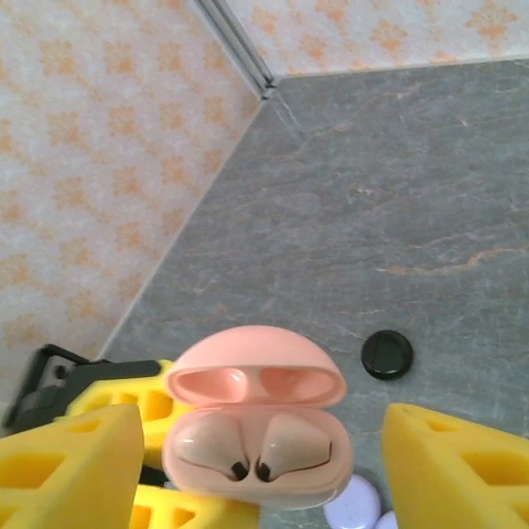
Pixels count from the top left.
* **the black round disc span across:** 49 millimetres.
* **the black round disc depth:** 405 millimetres.
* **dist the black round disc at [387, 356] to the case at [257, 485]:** 326 millimetres.
